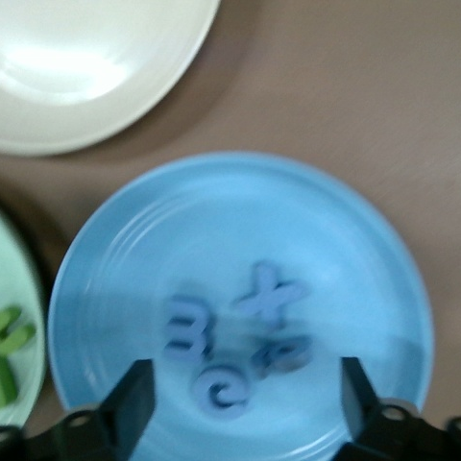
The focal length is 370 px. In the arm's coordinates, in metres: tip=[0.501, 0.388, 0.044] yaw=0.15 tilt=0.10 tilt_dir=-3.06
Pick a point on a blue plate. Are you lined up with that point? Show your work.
Blue plate: pixel (386, 249)
Spot straight below the gripper: (260, 331)
Gap right in the picture ≈ 0.066 m
Gap up in the picture ≈ 0.047 m
Picture right, in the arm's axes = (cos(yaw), sin(yaw)) = (cos(0.15), sin(0.15)) = (0.989, 0.149)
Picture up, in the arm's axes = (-sin(yaw), cos(yaw)) = (-0.149, 0.989)
Move = gap right * picture right + gap up * picture up = 0.066 * (0.989, 0.149) + 0.047 * (-0.149, 0.989) = (0.058, 0.056) m
Goal = tip + move = (0.501, 0.388) + (0.058, 0.056) = (0.559, 0.444) m
Distance to move = sqrt(0.058^2 + 0.056^2) = 0.081 m
Lined up (within 0.02 m)? 0.081 >= 0.02, so no
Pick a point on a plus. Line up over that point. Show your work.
Plus: pixel (268, 293)
Spot straight below the gripper: (260, 331)
Gap right in the picture ≈ 0.004 m
Gap up in the picture ≈ 0.022 m
Picture right, in the arm's axes = (cos(yaw), sin(yaw)) = (cos(0.15), sin(0.15)) = (0.989, 0.149)
Picture up, in the arm's axes = (-sin(yaw), cos(yaw)) = (-0.149, 0.989)
Move = gap right * picture right + gap up * picture up = 0.004 * (0.989, 0.149) + 0.022 * (-0.149, 0.989) = (0.001, 0.022) m
Goal = tip + move = (0.501, 0.388) + (0.001, 0.022) = (0.502, 0.410) m
Distance to move = sqrt(0.001^2 + 0.022^2) = 0.022 m
Already lined up (within 0.02 m)? 0.022 >= 0.02, so no
